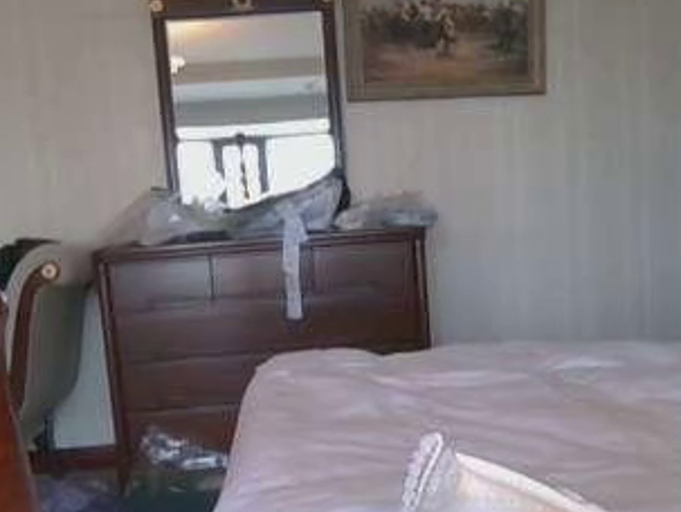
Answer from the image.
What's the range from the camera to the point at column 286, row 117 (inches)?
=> 142.5 inches
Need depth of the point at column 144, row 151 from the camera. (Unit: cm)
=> 362.2 centimeters
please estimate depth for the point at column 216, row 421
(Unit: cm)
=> 315.3 centimeters
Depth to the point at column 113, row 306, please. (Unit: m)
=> 3.132 meters
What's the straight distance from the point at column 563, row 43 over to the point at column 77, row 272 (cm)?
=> 213.3 centimeters
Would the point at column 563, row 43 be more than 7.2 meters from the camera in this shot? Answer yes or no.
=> no
